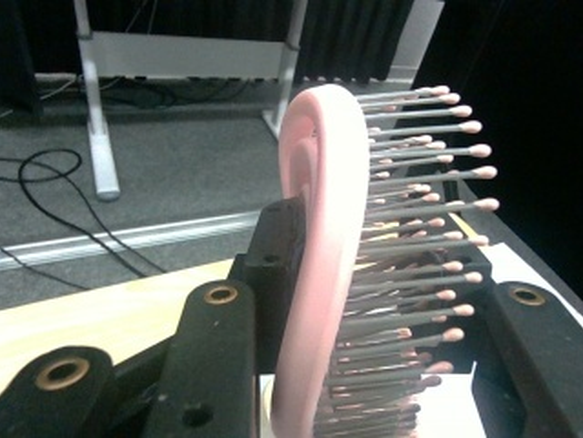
[request] How do the point at (0, 378) and the point at (197, 256) compare, which is closer to the camera? Reply in plain English.
[reply] Of the point at (0, 378) and the point at (197, 256), the lower depth value goes to the point at (0, 378).
[request] Compared with the point at (503, 75), is the point at (106, 212) farther from the camera? (Y/N)
[reply] Y
[request] How distant is the point at (0, 378) from the point at (106, 212)? Round it. Reply in plain English.
[reply] distance from the point at (106, 212) to the point at (0, 378) is roughly 1.1 m
[request] How far do you reckon the point at (135, 150) is from the point at (197, 256)? Round it. Reply in plain English.
[reply] From the point at (135, 150) to the point at (197, 256) it is 0.6 m.
[request] Tell me which of the point at (135, 150) and the point at (201, 119) sits nearer to the lens. Reply in plain English.
[reply] Comparing how far the point at (135, 150) and the point at (201, 119) are from the camera, the nearer is the point at (135, 150).
[request] Quick one: depth of the point at (90, 130)? Round it. Reply in plain English.
[reply] The distance from the camera to the point at (90, 130) is 1.5 m.
[request] how far is it the point at (201, 119) to the point at (90, 130)
Round it. Reply in plain English.
[reply] The real-world distance between the point at (201, 119) and the point at (90, 130) is approximately 0.5 m.
